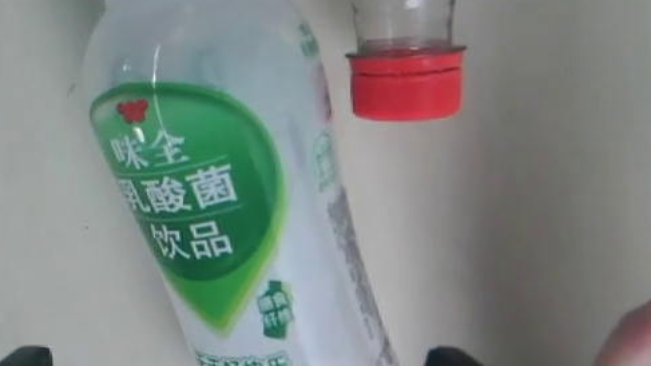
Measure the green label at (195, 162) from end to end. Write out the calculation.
Real size: about 5.4 cm
Edges: (155, 84), (256, 282)
Apparent size = sqrt((256 - 155)^2 + (282 - 84)^2) = 222 px
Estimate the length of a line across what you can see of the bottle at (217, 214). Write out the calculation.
Real size: about 5.3 cm
Edges: (143, 234), (339, 182)
Apparent size = sqrt((339 - 143)^2 + (234 - 182)^2) = 203 px
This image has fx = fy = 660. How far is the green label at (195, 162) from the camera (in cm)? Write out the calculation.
Depth = focal length * real size / apparent size = 660 * 5.4 / 222 = 16.1 cm
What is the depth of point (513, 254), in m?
0.24
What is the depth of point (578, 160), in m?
0.24
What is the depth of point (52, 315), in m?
0.22
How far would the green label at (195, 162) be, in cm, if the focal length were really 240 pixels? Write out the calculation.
Depth = focal length * real size / apparent size = 240 * 5.4 / 222 = 5.8 cm
